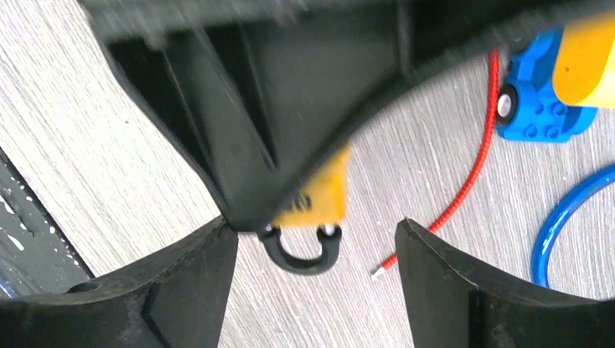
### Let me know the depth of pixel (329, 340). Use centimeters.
32.6 centimetres.

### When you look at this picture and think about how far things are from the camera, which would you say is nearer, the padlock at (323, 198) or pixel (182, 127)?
Pixel (182, 127).

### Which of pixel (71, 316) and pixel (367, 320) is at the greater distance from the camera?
Pixel (367, 320).

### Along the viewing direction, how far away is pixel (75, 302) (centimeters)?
6.0 centimetres.

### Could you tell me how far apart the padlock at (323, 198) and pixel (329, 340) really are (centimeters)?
24.8 centimetres.

